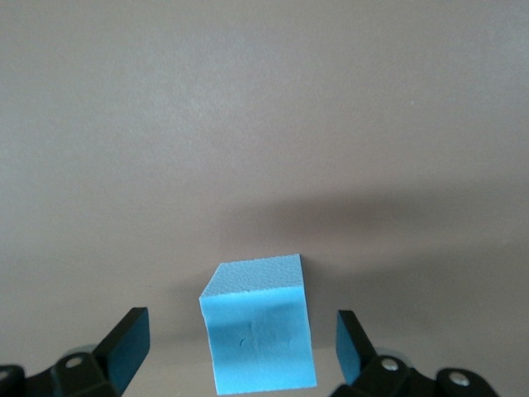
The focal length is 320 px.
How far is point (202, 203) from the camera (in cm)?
23.2
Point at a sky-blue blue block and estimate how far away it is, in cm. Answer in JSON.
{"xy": [252, 299], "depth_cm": 16.8}
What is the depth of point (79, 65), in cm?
22.4
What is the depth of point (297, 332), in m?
0.168
